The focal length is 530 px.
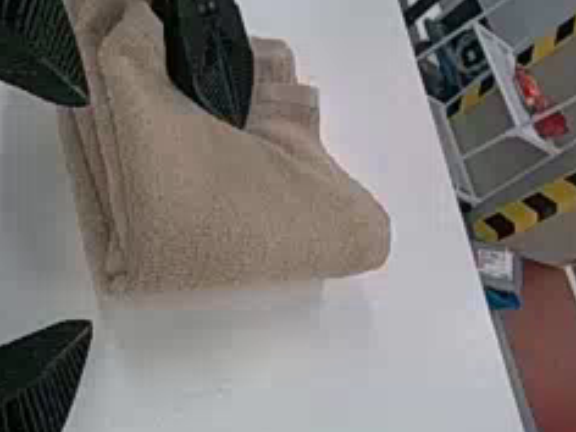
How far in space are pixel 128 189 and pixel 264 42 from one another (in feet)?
0.720

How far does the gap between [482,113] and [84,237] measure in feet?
7.952

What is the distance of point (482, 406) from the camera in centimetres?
41.0

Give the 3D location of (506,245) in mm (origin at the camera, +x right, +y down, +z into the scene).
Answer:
(996, 133, 2412)

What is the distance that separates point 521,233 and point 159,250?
2.324 metres

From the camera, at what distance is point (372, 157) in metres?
0.479

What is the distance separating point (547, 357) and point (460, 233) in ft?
6.901

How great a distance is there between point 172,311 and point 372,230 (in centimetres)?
15.0

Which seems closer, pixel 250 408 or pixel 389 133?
pixel 250 408

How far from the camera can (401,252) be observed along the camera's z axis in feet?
1.437

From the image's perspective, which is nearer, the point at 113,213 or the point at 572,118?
the point at 113,213

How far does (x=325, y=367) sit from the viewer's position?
331 millimetres

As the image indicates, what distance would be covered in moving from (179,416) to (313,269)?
0.402 feet

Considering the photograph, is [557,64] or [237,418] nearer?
[237,418]

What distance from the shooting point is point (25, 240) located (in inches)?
9.83

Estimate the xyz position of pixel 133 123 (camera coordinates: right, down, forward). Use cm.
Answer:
(-8.1, -4.9, 27.7)

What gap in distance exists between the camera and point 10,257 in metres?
0.242

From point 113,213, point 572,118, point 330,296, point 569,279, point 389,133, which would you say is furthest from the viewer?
point 569,279

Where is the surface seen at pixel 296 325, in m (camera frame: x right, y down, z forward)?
(0.005, 0.069, 0.332)

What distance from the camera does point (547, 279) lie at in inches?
104.78

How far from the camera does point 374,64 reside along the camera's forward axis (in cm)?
56.7

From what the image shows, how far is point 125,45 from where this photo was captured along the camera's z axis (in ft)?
1.034

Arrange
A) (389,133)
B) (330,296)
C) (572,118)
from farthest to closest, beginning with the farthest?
1. (572,118)
2. (389,133)
3. (330,296)
